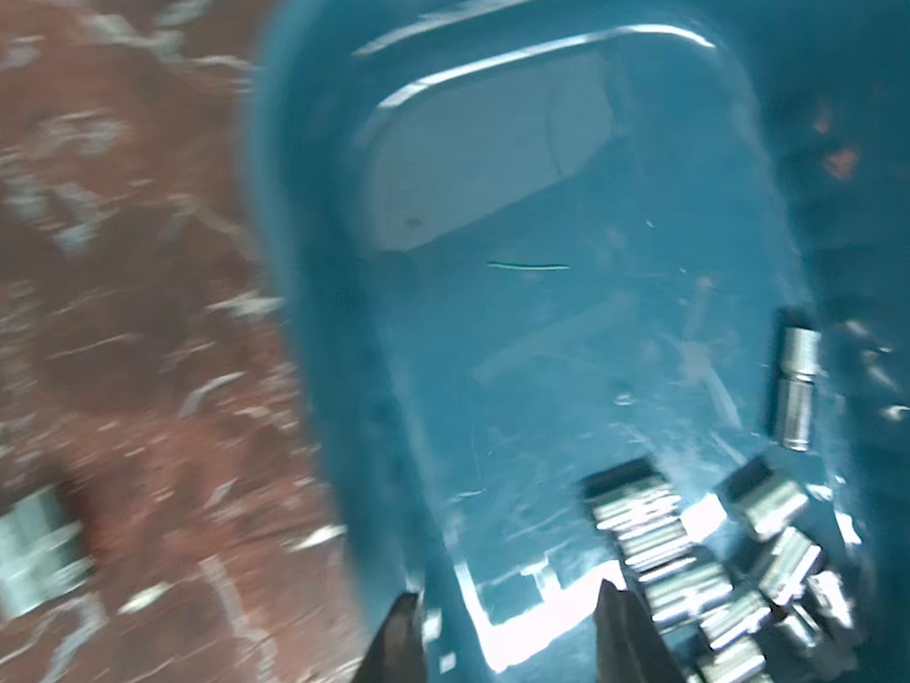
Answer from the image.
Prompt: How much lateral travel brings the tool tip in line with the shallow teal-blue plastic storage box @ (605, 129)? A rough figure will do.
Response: 3 centimeters to the right, roughly.

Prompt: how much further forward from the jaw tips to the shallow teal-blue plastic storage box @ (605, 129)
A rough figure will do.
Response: 14 centimeters in the pointing direction.

